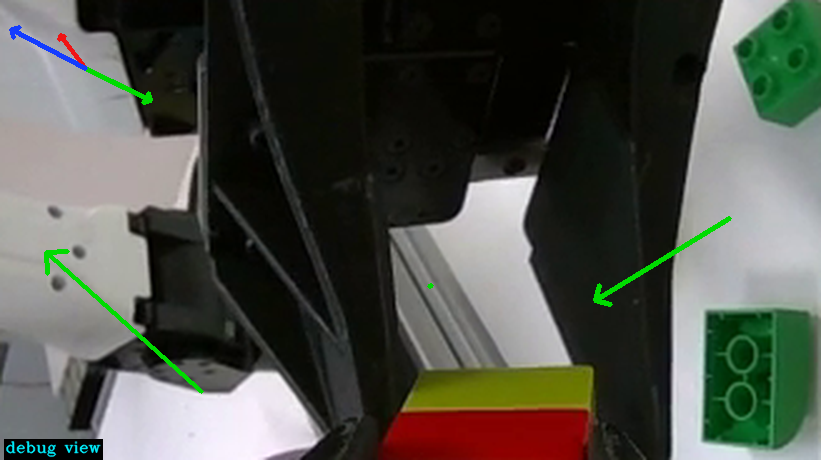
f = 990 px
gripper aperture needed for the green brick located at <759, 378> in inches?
Around 1.4 inches
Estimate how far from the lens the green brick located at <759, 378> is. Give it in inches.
Around 13.3 inches
